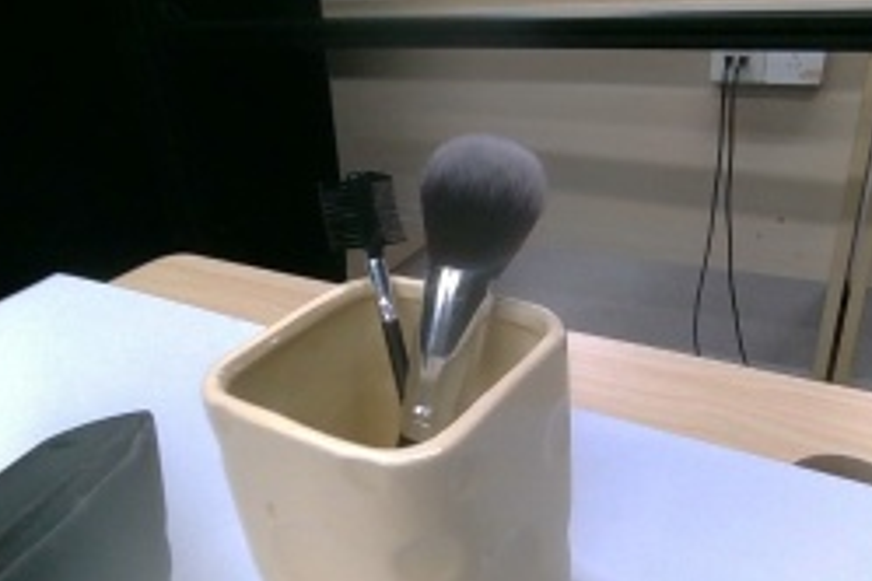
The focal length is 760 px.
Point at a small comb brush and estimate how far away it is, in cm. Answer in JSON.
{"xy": [358, 208], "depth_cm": 24.4}
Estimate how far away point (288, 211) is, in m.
1.414
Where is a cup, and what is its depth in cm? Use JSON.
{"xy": [386, 530], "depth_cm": 17.6}
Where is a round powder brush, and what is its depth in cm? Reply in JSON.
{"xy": [474, 194], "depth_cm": 20.3}
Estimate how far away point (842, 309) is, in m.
1.376
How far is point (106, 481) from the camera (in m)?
0.076
